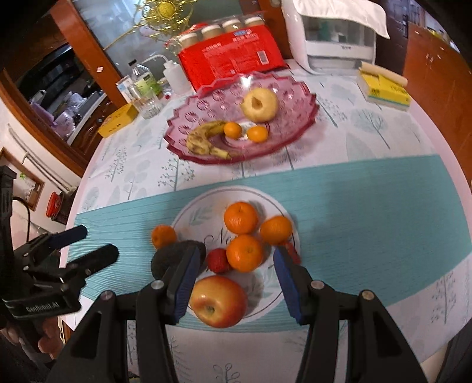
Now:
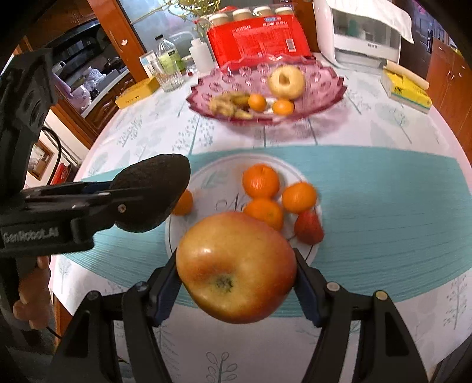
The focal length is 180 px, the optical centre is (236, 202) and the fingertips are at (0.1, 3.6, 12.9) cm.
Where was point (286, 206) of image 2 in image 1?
[264, 238]
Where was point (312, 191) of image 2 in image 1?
[288, 222]
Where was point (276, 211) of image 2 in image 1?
[255, 247]
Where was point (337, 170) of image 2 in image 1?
[313, 194]
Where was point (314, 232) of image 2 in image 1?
[291, 259]
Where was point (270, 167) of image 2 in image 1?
[248, 203]
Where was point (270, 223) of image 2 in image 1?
[248, 260]
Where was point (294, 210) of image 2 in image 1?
[272, 241]
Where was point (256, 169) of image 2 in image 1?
[235, 208]
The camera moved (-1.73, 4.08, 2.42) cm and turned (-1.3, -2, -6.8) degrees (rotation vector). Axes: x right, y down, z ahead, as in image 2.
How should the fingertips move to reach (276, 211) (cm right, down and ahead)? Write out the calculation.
In image 1: (255, 247)
Lens distortion: small
Without the rotation = (255, 247) rotated by (1.3, 2, 6.8) degrees = (256, 245)
Parallax in y = 245 - 211 = 34 px
Pixels from centre = 245 - 202 = 43 px
Depth = (focal length × move down - pixels from centre × move ahead) / parallax = (180 × 4.08 - 43 × 2.42) / 34 = (734.4 - 104.06) / 34 = 630.34 / 34 = 18.5 cm
Right of the camera = (x - centre x) × depth / focal length = (276 - 236) × 18.5 / 180 = 4.1 cm
Down from the camera = (y - centre y) × depth / focal length = (211 - 202) × 18.5 / 180 = 0.9 cm
From the fingertips = (right, down, depth) - fingertips = (4.1, 0.9, 18.5) - (0.1, 3.6, 12.9) = (4.0, -2.7, 5.6) cm
Between the fingers? no
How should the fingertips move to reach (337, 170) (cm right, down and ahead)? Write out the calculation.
In image 1: (313, 194)
Lens distortion: too large to triangulate
Depth by eye ≈ 21.8 cm
Right of the camera ≈ 13.9 cm
Down from the camera ≈ -4.5 cm
From the fingertips = (right, down, depth) - fingertips = (13.9, -4.5, 21.8) - (0.1, 3.6, 12.9) = (13.8, -8.1, 8.9) cm
Between the fingers? no
